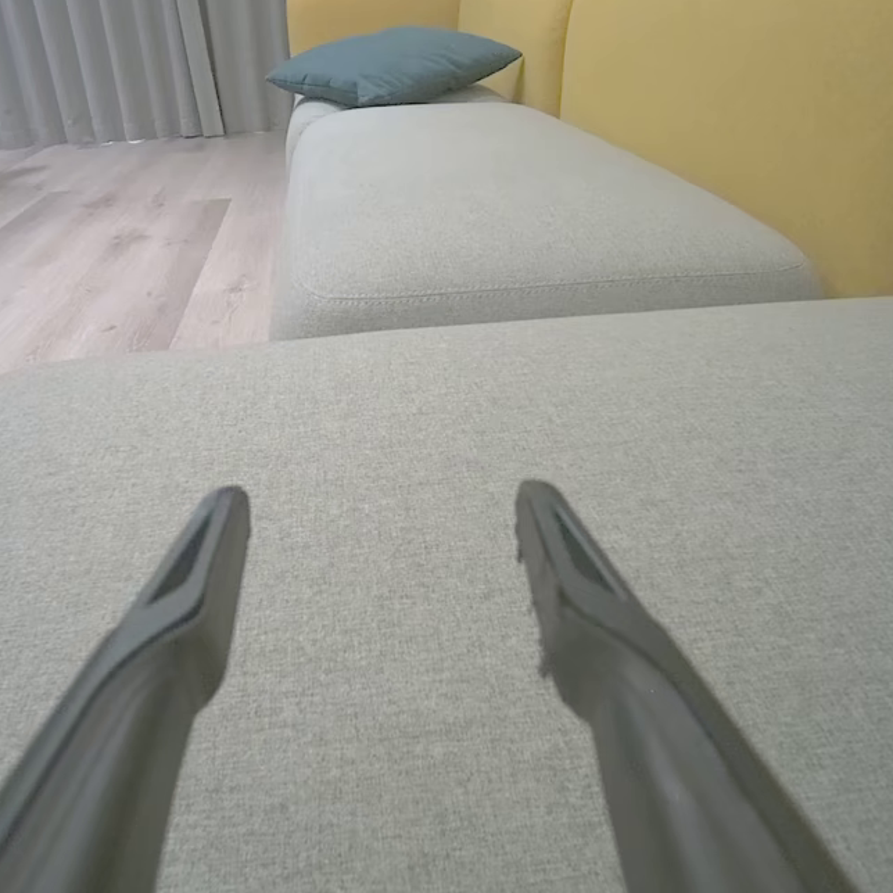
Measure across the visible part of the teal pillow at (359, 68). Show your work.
Physical size ~ 65.6 cm
Endpoints: (268, 76), (521, 55)
Apparent size = sqrt((521 - 268)**2 + (76 - 55)**2) = 254 px
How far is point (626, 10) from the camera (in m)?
1.161
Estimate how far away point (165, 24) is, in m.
3.192
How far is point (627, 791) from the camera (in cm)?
6.7
